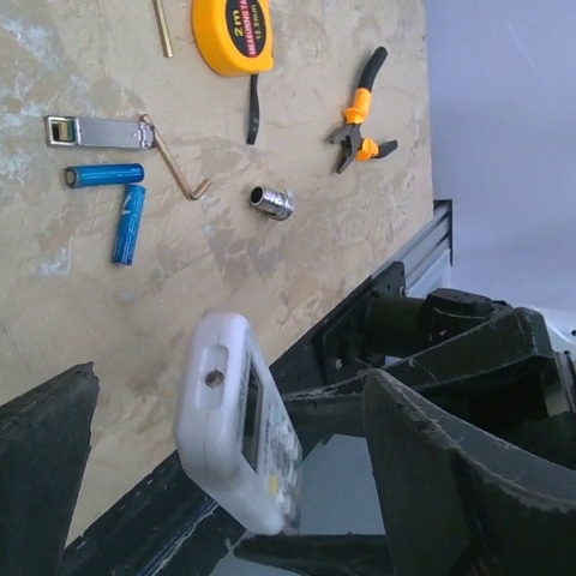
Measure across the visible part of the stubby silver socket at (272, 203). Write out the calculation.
Physical size ≈ 3.4 cm
Endpoints: (248, 199), (294, 208)
Size in the image = √((294 - 248)² + (208 - 199)²) = 47 px
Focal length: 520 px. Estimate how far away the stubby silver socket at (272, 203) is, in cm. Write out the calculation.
Depth = focal length · physical size / size in the image = 520 · 3.4 / 47 = 37.6 cm
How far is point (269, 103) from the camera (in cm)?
37.3
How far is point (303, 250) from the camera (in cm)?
43.1
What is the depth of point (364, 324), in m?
0.518
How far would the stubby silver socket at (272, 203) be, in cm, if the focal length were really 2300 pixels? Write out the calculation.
Depth = focal length · physical size / size in the image = 2300 · 3.4 / 47 = 166.4 cm
